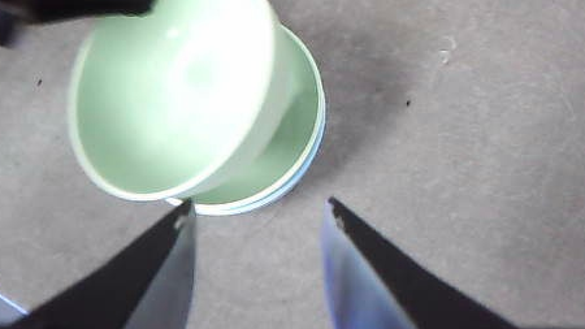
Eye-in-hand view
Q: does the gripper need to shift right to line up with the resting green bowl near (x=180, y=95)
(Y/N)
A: N
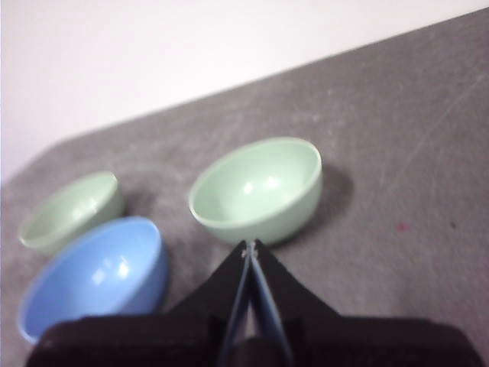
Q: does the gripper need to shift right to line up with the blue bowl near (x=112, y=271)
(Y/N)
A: N
